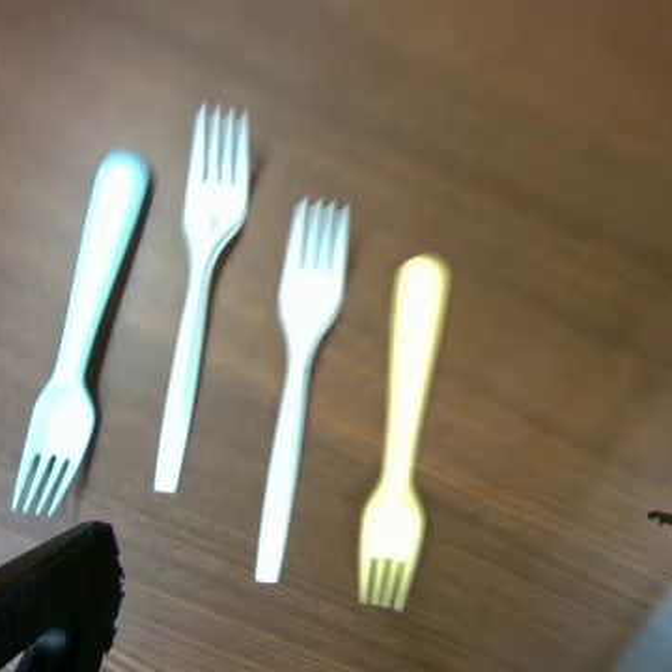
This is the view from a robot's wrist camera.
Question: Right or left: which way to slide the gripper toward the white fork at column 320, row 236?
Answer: Left, that's it.

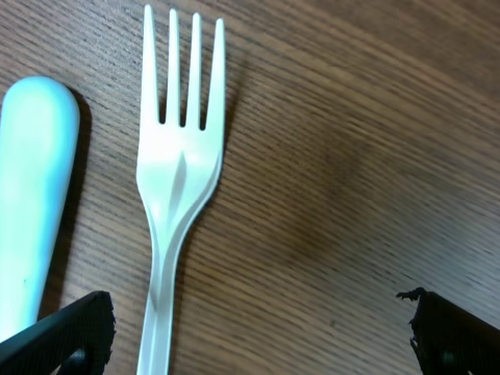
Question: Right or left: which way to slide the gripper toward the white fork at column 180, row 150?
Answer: Left, that's it.

